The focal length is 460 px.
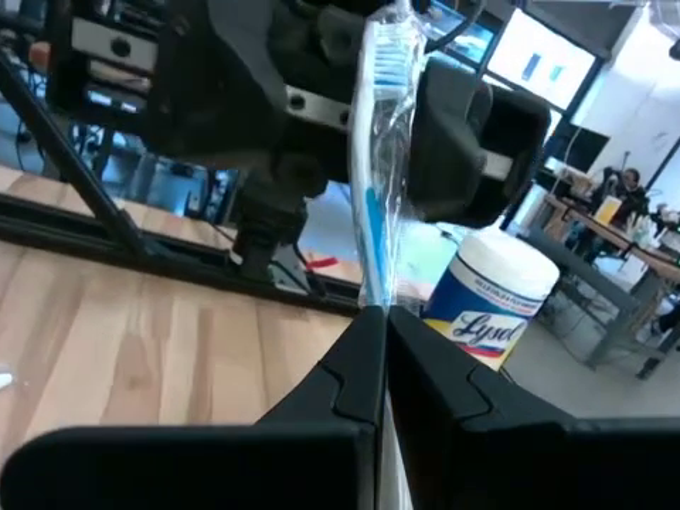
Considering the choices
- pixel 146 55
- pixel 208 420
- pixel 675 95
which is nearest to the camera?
pixel 146 55

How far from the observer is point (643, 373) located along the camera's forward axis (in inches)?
127.90

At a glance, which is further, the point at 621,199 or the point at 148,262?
the point at 621,199

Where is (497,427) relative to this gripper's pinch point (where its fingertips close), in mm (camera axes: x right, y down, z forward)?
(6, 3, -54)

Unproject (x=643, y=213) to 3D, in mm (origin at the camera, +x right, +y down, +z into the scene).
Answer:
(2176, -299, 3235)

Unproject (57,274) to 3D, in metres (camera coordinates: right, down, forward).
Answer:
(-0.291, 0.020, 0.478)

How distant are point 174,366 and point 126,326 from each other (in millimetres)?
67

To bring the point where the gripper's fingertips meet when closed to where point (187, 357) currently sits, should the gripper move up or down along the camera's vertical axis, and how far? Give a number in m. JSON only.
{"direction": "down", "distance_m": 0.082}

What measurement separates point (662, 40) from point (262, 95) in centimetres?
600.3

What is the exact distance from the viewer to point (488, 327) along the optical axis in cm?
46.4

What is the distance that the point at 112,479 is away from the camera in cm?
3.5

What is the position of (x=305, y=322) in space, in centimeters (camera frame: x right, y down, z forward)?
(-4.4, 8.5, 58.7)

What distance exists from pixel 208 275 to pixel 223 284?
0.80 inches

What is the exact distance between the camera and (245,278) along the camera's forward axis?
0.588 meters

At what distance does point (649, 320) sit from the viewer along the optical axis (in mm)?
3197

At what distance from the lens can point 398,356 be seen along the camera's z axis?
0.088m

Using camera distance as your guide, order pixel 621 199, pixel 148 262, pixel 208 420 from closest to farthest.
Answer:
pixel 208 420 < pixel 148 262 < pixel 621 199

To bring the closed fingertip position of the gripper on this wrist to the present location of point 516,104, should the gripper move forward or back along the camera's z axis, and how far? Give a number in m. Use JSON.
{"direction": "forward", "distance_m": 0.083}

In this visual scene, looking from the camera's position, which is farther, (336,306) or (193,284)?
(336,306)

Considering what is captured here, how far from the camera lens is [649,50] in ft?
15.253

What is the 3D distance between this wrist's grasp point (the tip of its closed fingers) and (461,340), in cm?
39.0

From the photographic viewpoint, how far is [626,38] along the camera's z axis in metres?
4.561

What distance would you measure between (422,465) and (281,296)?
0.533 metres

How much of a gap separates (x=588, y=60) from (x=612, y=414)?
12.216 ft

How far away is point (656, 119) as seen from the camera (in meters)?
4.796

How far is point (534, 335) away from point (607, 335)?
478mm

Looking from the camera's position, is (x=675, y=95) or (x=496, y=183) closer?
(x=496, y=183)
